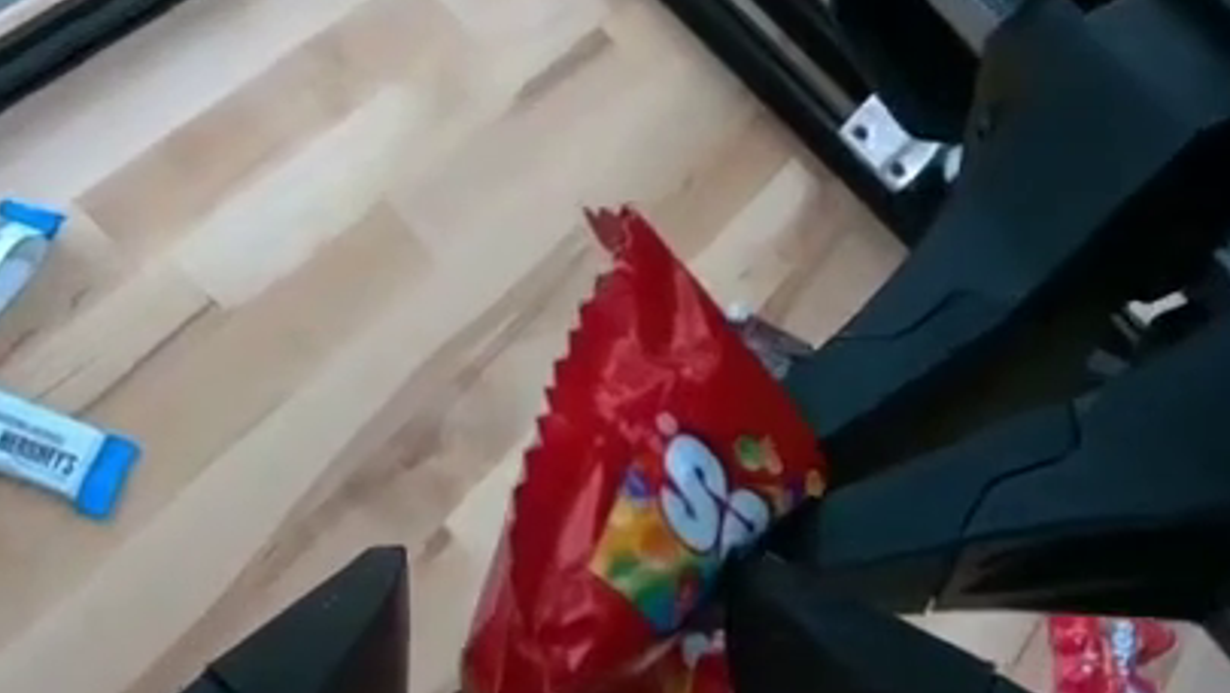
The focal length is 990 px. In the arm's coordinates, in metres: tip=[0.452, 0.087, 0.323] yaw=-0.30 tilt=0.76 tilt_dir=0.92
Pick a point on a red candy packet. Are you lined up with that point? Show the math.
Red candy packet: pixel (633, 579)
Where the gripper would land if lowered vertically: (573, 592)
Error right in the image ≈ -0.001 m
Error up in the image ≈ -0.003 m
Image right, in the arm's axes = (cos(yaw), sin(yaw)) = (cos(-0.30), sin(-0.30)) = (0.955, -0.296)
Image up, in the arm's axes = (-sin(yaw), cos(yaw)) = (0.296, 0.955)
Move = error right × image right + error up × image up = -0.001 × (0.955, -0.296) + (-0.003) × (0.296, 0.955) = (-0.002, -0.003) m
Goal = tip + move = (0.452, 0.087) + (-0.002, -0.003) = (0.450, 0.084) m
Length of the move = √((-0.002)² + (-0.003)²) = 0.004 m
Lined up (within 0.02 m)? 0.004 < 0.02, so yes
